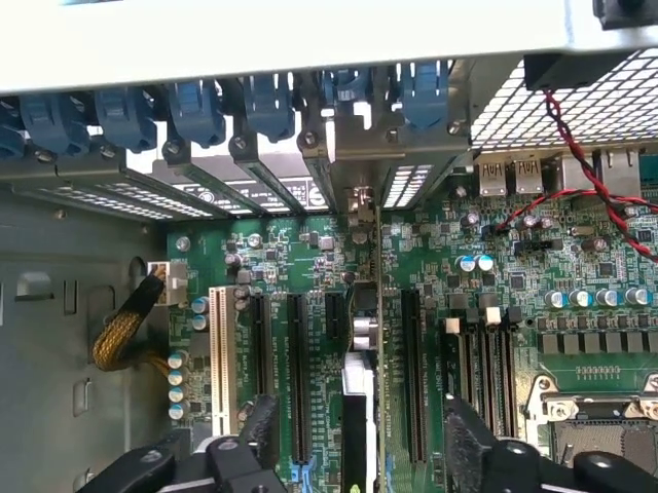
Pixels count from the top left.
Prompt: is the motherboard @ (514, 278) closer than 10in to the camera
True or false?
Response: True.

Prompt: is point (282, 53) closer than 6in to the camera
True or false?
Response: True.

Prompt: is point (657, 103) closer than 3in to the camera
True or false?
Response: False.

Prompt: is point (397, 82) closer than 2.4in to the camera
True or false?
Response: False.

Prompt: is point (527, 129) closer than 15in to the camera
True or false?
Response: True.

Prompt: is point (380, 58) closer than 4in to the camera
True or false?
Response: True.

